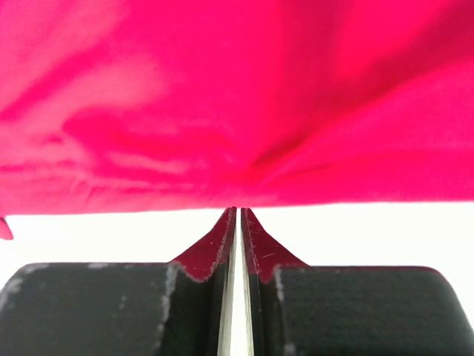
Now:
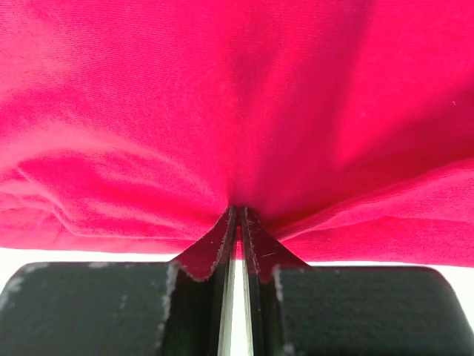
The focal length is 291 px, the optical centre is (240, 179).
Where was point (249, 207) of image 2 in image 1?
moved
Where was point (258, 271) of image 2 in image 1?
on the gripper
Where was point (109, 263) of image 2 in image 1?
on the gripper
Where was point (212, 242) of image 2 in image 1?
on the gripper
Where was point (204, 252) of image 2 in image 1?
on the gripper
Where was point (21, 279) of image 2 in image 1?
on the gripper
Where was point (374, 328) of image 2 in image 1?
on the gripper
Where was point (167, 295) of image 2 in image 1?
on the gripper
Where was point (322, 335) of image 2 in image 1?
on the gripper
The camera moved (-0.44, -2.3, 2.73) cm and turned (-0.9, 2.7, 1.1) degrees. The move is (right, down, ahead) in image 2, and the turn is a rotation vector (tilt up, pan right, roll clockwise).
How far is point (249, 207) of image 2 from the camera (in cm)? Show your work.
Same point in image 1: it moved, so can't triangulate
Estimated depth ~ 14.2 cm
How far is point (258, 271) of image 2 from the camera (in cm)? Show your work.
Same point in image 1: it moves with the camera, so can't triangulate
Estimated depth ~ 7.1 cm
